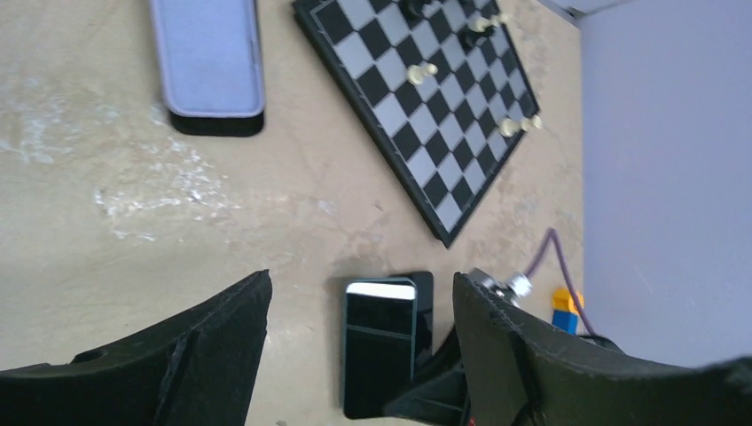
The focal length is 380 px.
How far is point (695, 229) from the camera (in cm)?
66.4
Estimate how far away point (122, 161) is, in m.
0.274
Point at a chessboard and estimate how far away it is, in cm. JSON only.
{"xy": [429, 120], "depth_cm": 45.0}
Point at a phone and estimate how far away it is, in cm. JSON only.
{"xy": [379, 302], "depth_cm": 39.7}
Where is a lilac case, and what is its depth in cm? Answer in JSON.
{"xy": [205, 28], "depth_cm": 29.8}
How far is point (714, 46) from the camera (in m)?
0.641
